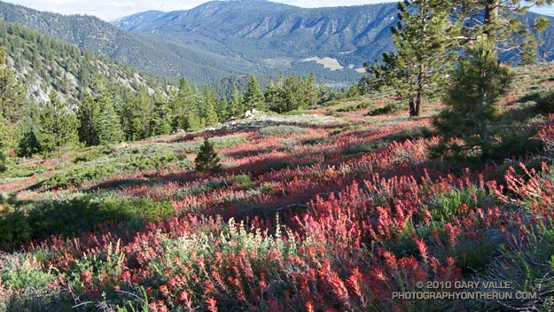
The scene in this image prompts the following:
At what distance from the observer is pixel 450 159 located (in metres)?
5.64

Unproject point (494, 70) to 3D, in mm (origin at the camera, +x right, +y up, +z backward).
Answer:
(3478, 1370, -5312)

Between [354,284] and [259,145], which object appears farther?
[259,145]

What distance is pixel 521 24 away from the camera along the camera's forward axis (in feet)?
41.0

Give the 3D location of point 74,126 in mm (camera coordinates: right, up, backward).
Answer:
(-36574, 5374, -60031)

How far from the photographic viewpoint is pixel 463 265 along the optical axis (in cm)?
247

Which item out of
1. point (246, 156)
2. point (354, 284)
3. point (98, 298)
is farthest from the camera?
point (246, 156)

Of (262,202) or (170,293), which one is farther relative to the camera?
(262,202)

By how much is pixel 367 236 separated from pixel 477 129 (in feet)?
11.4

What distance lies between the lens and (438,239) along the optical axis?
98.2 inches

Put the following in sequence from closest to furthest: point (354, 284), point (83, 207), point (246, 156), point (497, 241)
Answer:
point (354, 284), point (497, 241), point (83, 207), point (246, 156)

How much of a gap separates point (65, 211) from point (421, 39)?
738 inches

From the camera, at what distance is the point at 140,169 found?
54.0 feet

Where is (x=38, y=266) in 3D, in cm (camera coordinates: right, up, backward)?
(-299, -139, -416)

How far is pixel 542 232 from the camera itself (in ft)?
7.18

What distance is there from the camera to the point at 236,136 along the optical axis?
77.1ft

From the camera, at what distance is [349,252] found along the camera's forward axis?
9.78 feet

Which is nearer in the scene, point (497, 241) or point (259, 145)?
point (497, 241)

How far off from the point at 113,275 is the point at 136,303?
2.92 ft

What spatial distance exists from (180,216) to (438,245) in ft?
15.2

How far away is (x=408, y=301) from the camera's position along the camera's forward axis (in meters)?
1.89

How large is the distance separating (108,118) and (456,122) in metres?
69.2

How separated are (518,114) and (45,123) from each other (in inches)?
2511
